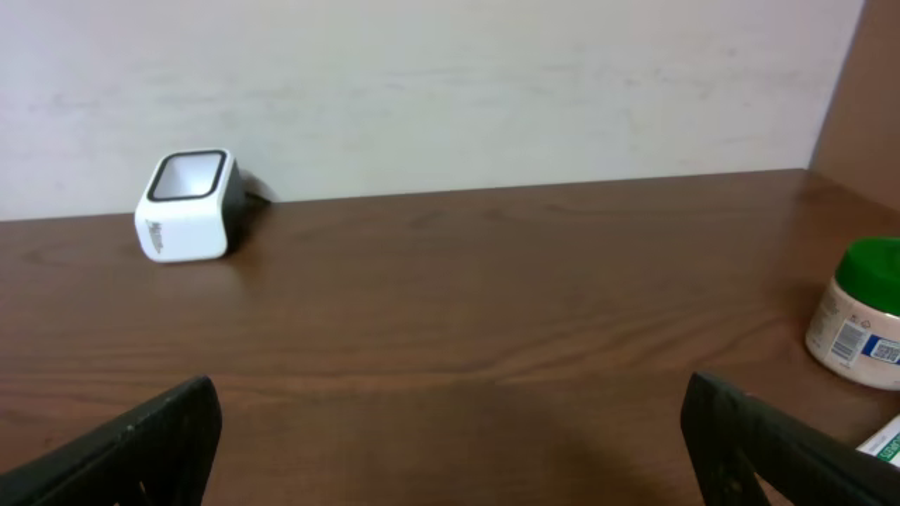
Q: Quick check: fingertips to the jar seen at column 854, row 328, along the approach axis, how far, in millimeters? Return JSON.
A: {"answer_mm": 175}
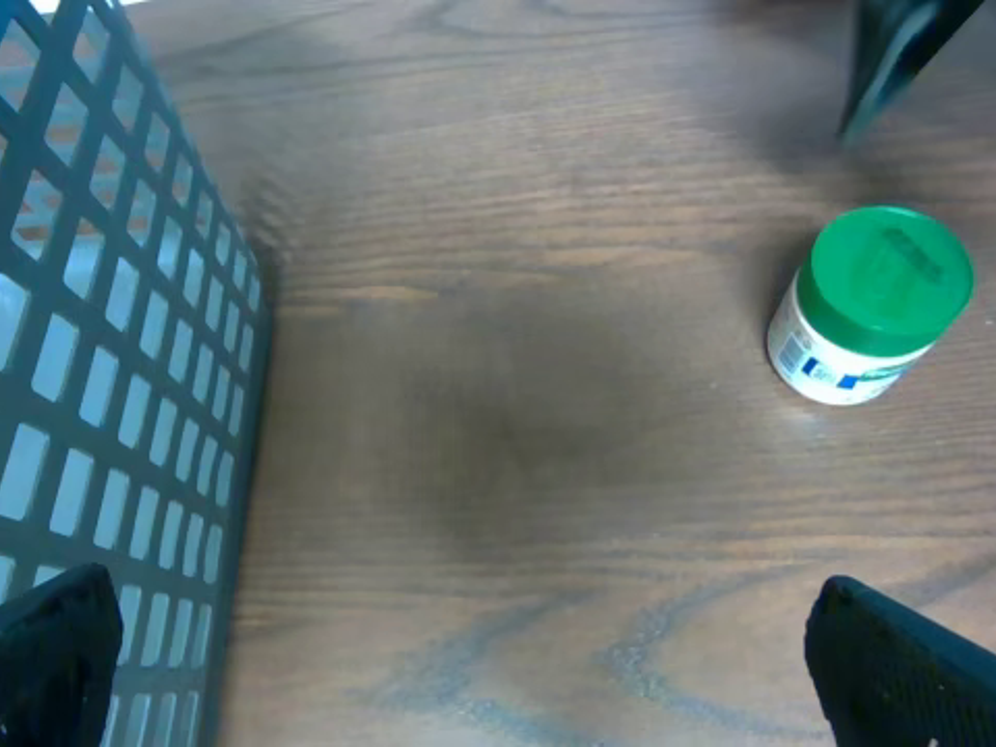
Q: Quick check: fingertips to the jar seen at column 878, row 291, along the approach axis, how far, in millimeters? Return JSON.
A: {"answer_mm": 204}
